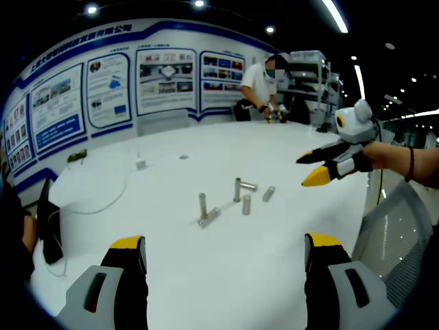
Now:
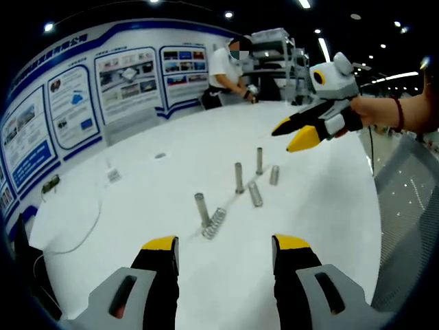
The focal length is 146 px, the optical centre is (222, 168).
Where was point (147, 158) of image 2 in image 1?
[172, 156]
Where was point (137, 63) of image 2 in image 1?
[177, 63]
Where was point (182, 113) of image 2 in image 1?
[213, 118]
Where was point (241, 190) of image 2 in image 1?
[238, 200]
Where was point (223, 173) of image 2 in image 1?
[230, 183]
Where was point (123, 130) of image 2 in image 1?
[154, 124]
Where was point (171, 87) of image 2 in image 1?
[207, 92]
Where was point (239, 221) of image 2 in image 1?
[228, 221]
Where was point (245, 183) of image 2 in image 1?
[242, 195]
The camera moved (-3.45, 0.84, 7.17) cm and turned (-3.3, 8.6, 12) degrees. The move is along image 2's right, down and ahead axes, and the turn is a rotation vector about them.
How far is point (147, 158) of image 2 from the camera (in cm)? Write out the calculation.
In image 1: (172, 156)
Lens distortion: too large to triangulate
Estimated depth ≈ 45.4 cm
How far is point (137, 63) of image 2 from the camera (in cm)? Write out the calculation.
In image 1: (177, 63)
Lens distortion: too large to triangulate
Estimated depth ≈ 140.9 cm
